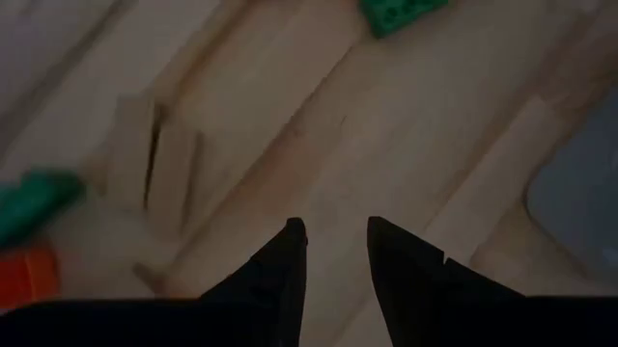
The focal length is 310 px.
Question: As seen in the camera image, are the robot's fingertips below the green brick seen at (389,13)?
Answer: Yes.

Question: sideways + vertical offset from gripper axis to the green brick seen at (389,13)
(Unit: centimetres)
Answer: 4.6 centimetres right, 9.0 centimetres up.

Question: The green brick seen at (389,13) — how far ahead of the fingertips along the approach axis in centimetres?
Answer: 15.5 centimetres.

